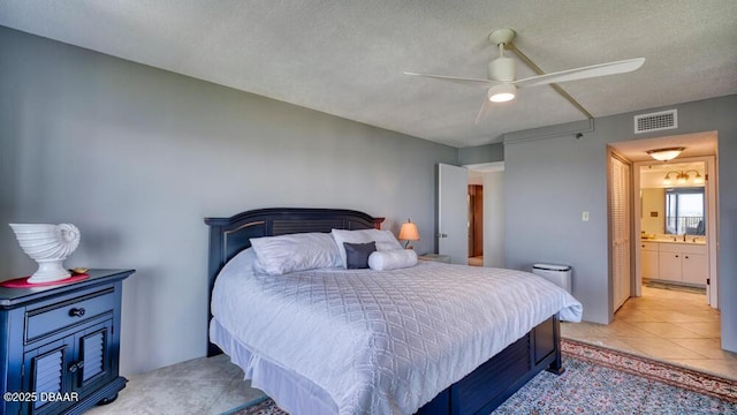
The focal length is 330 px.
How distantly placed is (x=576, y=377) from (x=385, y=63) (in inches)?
110

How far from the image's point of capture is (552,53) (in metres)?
2.34

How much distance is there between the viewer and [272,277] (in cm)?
244

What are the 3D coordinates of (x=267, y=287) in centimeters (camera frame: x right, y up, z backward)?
(-65, -52, -214)

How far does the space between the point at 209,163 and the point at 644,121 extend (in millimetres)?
4451

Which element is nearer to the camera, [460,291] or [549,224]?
[460,291]

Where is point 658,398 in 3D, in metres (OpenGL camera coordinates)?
(1.97, -1.30, -2.26)

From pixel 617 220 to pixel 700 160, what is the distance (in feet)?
5.13

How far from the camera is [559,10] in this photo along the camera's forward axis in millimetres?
1857

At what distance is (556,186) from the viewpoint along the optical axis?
4.20 metres

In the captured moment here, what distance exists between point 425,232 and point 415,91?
250 centimetres

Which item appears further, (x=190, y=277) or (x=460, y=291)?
(x=190, y=277)

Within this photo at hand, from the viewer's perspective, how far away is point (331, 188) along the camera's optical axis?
3.89 meters

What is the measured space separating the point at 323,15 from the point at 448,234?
3.94 meters

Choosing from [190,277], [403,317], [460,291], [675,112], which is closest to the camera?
[403,317]

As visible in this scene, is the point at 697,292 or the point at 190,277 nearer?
the point at 190,277

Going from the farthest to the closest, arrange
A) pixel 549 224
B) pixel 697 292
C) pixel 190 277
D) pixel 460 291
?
pixel 697 292 → pixel 549 224 → pixel 190 277 → pixel 460 291

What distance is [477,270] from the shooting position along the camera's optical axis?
2.70 meters

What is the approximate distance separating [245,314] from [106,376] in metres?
0.97

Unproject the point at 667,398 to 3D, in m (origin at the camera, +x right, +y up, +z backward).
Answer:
(2.03, -1.29, -2.25)

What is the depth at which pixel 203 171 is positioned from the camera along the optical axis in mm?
2912

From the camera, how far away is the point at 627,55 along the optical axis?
2.38 meters

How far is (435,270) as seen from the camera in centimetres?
277
